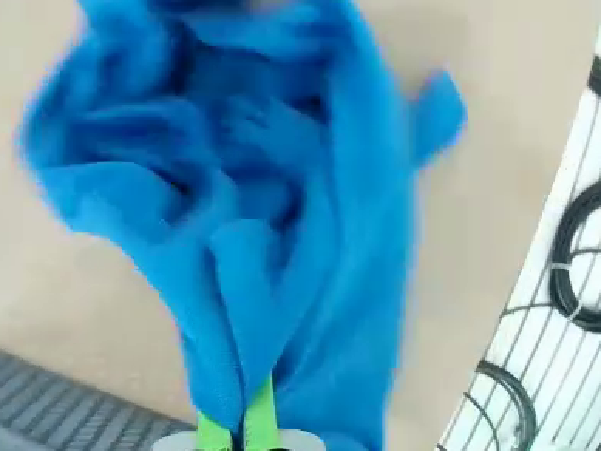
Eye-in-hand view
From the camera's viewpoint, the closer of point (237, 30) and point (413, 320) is point (237, 30).
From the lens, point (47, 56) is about 43.2 centimeters away.
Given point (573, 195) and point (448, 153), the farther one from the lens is point (573, 195).
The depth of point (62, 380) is 48.8 centimeters.
